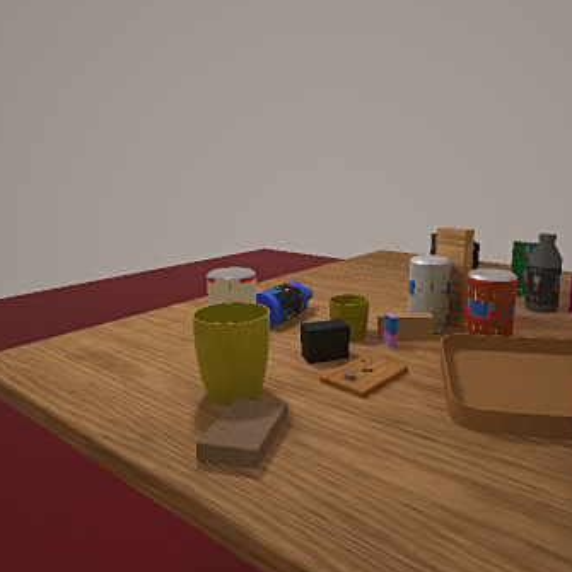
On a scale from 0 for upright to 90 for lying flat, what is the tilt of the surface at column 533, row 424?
Approximately 0 deg.
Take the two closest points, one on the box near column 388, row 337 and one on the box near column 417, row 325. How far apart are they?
Approximately 0.012 m.
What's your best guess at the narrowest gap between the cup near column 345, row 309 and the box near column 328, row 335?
Approximately 0.031 m.
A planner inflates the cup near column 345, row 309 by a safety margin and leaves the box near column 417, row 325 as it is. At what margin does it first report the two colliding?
Approximately 0.015 m.
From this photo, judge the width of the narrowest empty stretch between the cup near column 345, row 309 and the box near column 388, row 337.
Approximately 0.030 m.
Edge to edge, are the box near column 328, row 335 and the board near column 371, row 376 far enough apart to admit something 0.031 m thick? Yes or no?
No.
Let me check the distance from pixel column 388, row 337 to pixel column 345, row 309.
Approximately 0.077 m.
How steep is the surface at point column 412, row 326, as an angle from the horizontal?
Approximately 89 deg.
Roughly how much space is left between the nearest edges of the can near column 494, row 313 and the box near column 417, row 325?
Approximately 0.050 m.
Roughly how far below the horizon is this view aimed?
Approximately 14 deg.
